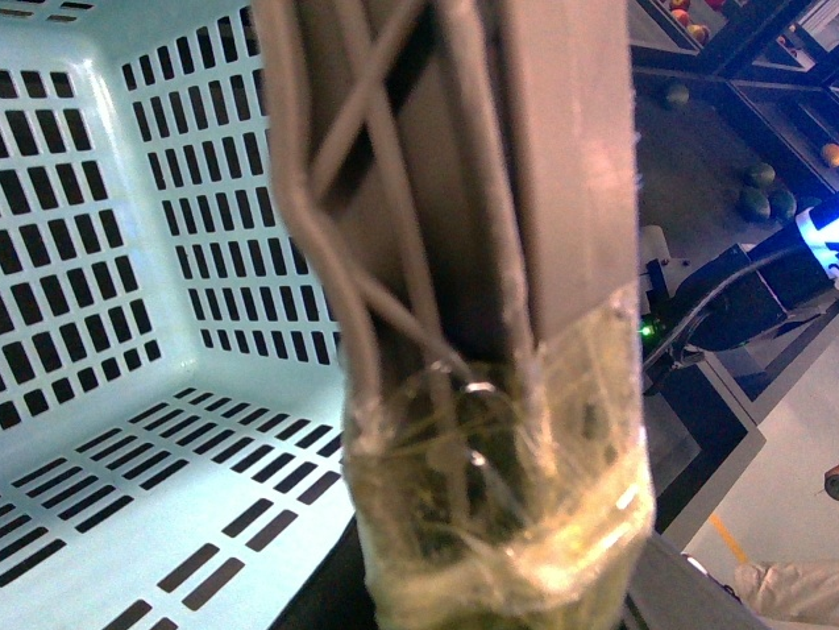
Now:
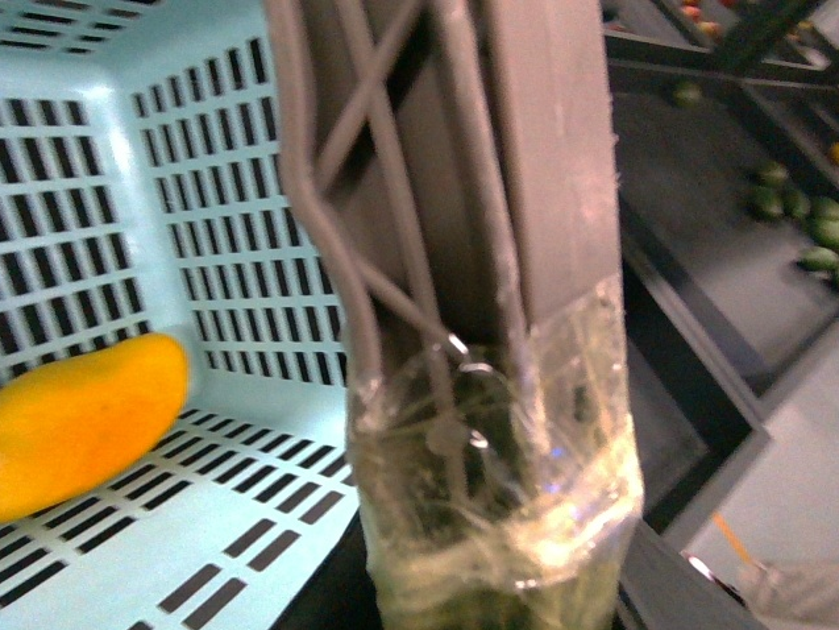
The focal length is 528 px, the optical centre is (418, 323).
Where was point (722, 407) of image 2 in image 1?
[717, 410]
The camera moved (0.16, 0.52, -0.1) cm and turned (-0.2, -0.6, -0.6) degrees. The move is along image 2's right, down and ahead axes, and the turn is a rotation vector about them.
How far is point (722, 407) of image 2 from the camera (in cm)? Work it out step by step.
Same point in image 1: (717, 410)
Lens distortion: small
Without the rotation = (717, 410) rotated by (0.2, 0.6, 0.6) degrees = (723, 412)
Parallax in y = 412 - 407 = 5 px, too small to triangulate
Depth by eye: about 67.8 cm
